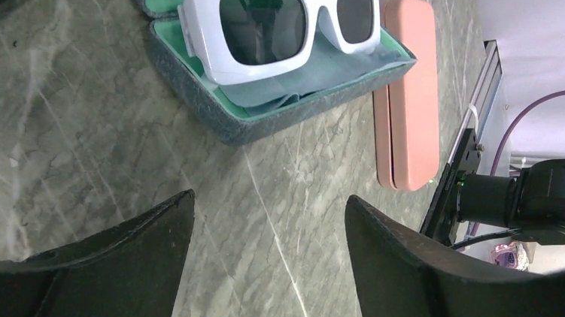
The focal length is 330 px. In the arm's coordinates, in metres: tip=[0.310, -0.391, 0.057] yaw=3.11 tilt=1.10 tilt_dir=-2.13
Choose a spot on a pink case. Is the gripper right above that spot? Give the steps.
Pink case: at (405, 101)
Spot straight below the gripper: (218, 192)
Gap right in the picture ≈ 0.158 m
Gap up in the picture ≈ 0.067 m
Picture right, in the arm's axes = (cos(yaw), sin(yaw)) = (cos(3.11), sin(3.11)) = (-1.000, 0.032)
Picture up, in the arm's axes = (-sin(yaw), cos(yaw)) = (-0.032, -1.000)
Move = gap right × picture right + gap up × picture up = 0.158 × (-1.000, 0.032) + 0.067 × (-0.032, -1.000) = (-0.160, -0.062) m
Goal = tip + move = (0.310, -0.391) + (-0.160, -0.062) = (0.150, -0.453) m
Length of the move = √((-0.160)² + (-0.062)²) = 0.172 m
Lined up (within 0.02 m)? 0.172 ≥ 0.02, so no
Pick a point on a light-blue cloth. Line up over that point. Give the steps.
Light-blue cloth: at (332, 68)
Spot straight below the gripper: (218, 192)
Gap right in the picture ≈ 0.038 m
Gap up in the picture ≈ 0.065 m
Picture right, in the arm's axes = (cos(yaw), sin(yaw)) = (cos(3.11), sin(3.11)) = (-1.000, 0.032)
Picture up, in the arm's axes = (-sin(yaw), cos(yaw)) = (-0.032, -1.000)
Move = gap right × picture right + gap up × picture up = 0.038 × (-1.000, 0.032) + 0.065 × (-0.032, -1.000) = (-0.040, -0.064) m
Goal = tip + move = (0.310, -0.391) + (-0.040, -0.064) = (0.270, -0.455) m
Length of the move = √((-0.040)² + (-0.064)²) = 0.075 m
Lined up to begin with (within 0.02 m)? 0.075 ≥ 0.02, so no
